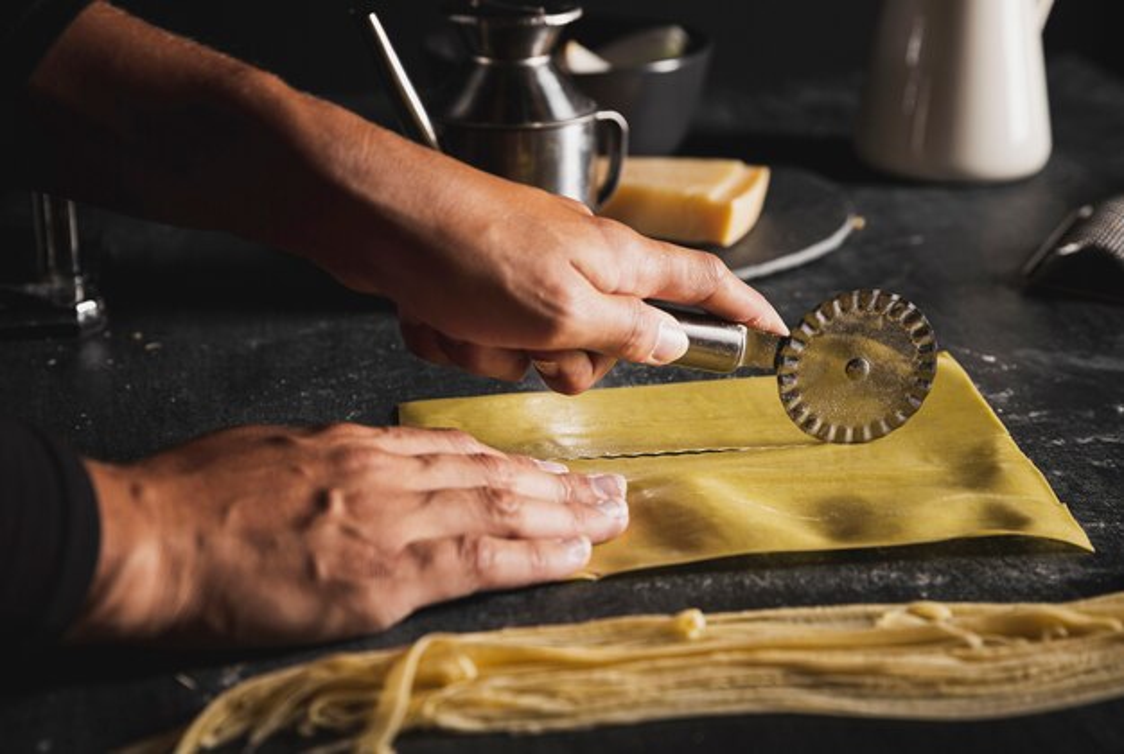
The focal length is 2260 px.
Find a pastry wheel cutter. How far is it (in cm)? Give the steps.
Position in the image: (832, 363)
Edge pixels: (688, 349), (936, 372)
Size in pixels = sqrt((936 - 688)**2 + (372 - 349)**2) = 249 px
Physical size ~ 9.1 cm
Distance from the camera = focal length * physical size / size in pixels = 2260 * 9.1 / 249 = 82.6 cm
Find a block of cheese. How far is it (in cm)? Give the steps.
Position in the image: (690, 198)
Edge pixels: (609, 198), (763, 200)
Size in pixels = sqrt((763 - 609)**2 + (200 - 198)**2) = 154 px
Physical size ~ 7.2 cm
Distance from the camera = focal length * physical size / size in pixels = 2260 * 7.2 / 154 = 105.7 cm
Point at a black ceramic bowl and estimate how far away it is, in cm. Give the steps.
Position in the image: (647, 85)
Edge pixels: (586, 17), (686, 131)
Size in pixels = sqrt((686 - 586)**2 + (131 - 17)**2) = 152 px
Physical size ~ 7.8 cm
Distance from the camera = focal length * physical size / size in pixels = 2260 * 7.8 / 152 = 116.0 cm
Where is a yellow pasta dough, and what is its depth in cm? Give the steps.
Position in the image: (771, 467)
Edge pixels: (404, 419), (1067, 510)
Size in pixels = sqrt((1067 - 404)**2 + (510 - 419)**2) = 669 px
Physical size ~ 24.4 cm
Distance from the camera = focal length * physical size / size in pixels = 2260 * 24.4 / 669 = 82.4 cm
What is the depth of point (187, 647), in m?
0.716
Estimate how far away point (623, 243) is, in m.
0.812
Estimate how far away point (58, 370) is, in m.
0.924
